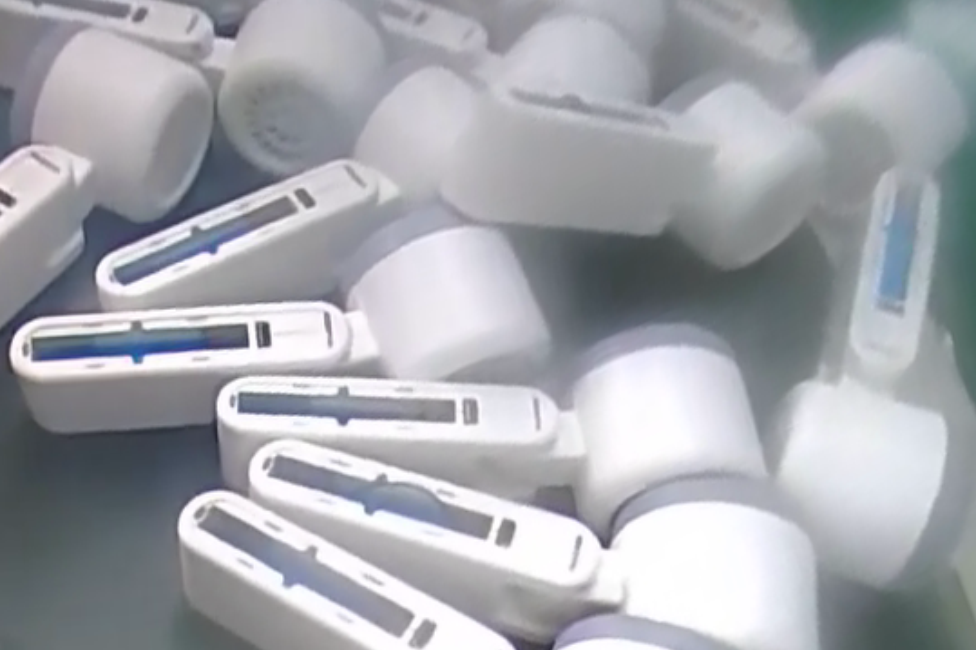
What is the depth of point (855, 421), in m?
0.376
